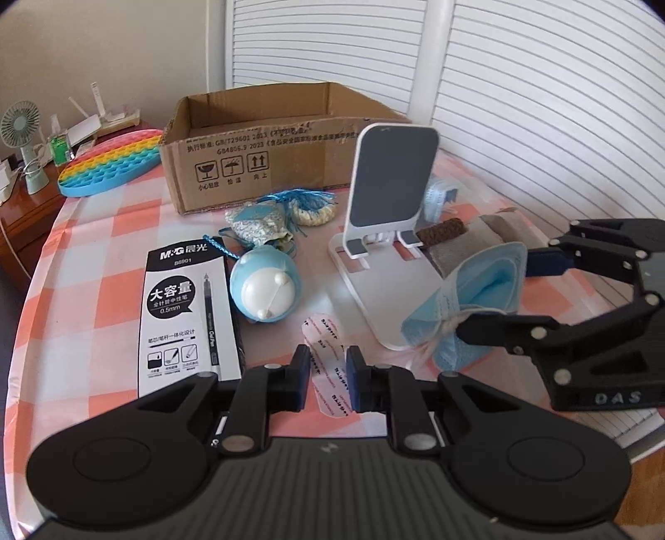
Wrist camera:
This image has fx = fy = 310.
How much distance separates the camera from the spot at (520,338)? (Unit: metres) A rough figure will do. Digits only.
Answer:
0.12
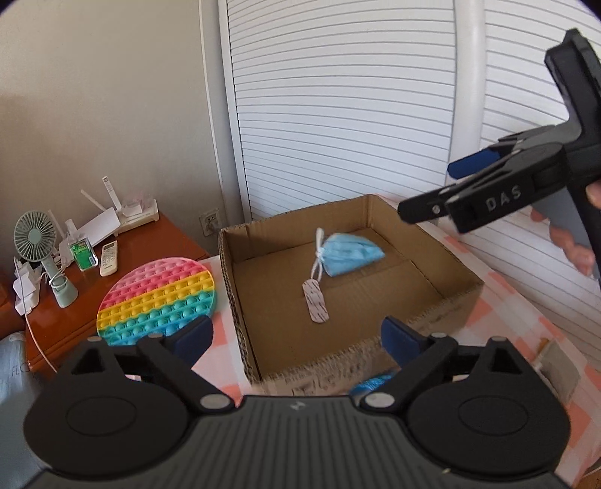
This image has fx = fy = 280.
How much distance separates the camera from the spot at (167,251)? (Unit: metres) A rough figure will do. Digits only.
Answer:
0.58
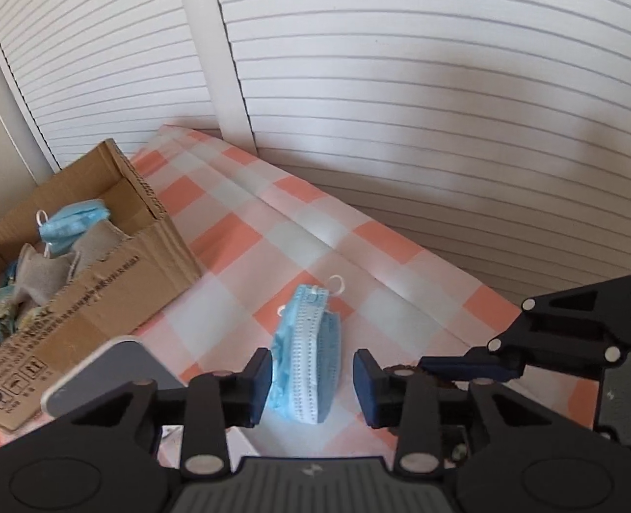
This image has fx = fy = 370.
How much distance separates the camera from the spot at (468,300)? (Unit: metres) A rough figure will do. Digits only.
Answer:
0.25
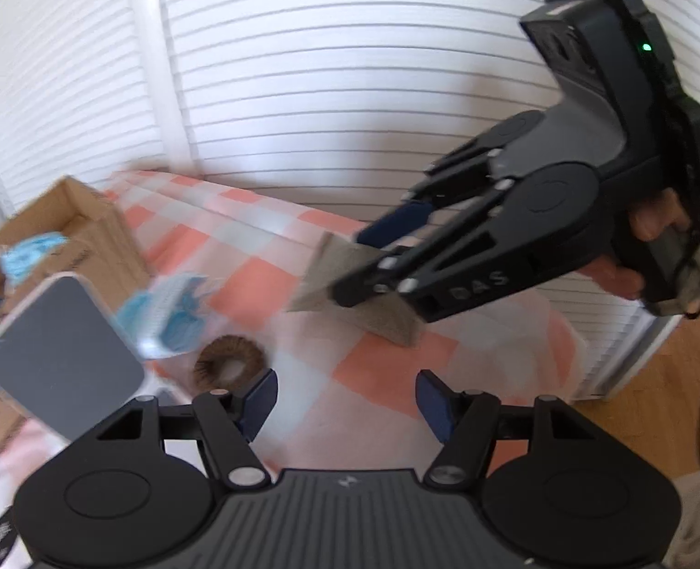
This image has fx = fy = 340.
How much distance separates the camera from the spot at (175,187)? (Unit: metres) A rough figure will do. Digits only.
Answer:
0.38
